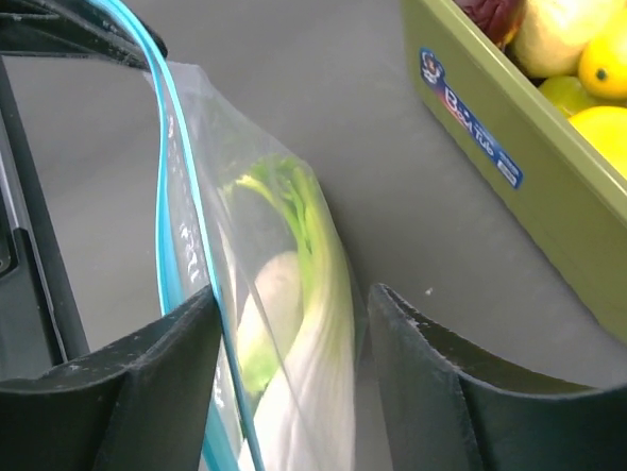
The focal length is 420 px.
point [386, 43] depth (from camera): 42.9 cm
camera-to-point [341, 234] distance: 37.4 cm
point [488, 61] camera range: 21.3 cm
